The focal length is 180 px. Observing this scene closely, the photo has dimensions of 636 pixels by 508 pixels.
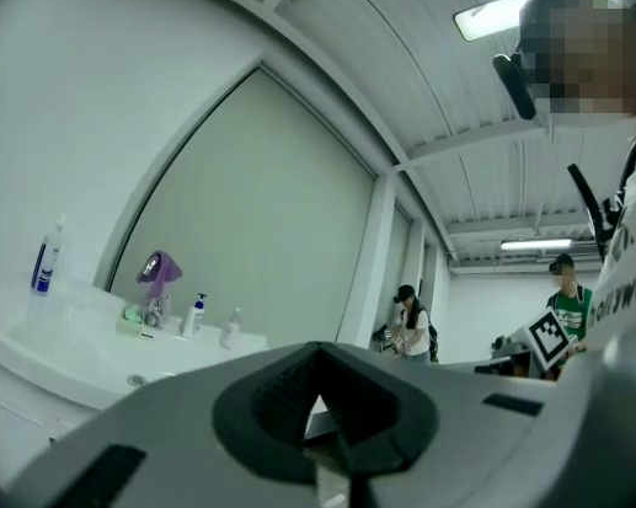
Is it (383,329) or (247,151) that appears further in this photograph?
(383,329)

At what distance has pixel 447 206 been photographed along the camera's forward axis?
241.1cm

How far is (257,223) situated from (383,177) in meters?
1.49

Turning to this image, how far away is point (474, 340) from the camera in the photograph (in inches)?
110.77

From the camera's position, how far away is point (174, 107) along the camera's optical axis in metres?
0.58

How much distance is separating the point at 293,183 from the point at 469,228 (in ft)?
9.55

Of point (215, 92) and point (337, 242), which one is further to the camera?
point (337, 242)

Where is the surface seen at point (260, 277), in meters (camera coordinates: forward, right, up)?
(1.060, -0.340, -0.138)

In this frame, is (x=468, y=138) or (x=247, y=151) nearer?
(x=247, y=151)

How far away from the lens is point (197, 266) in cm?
83.1

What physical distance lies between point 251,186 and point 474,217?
3181mm

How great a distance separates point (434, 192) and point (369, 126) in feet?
4.46

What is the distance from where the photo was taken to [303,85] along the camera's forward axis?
1.17 meters

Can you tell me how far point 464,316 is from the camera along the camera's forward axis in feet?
10.29

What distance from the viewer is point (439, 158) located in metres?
1.55

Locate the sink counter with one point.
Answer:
(16, 326)

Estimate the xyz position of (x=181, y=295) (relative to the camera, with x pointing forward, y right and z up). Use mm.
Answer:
(771, -661, -203)

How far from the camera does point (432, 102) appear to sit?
3.994 ft
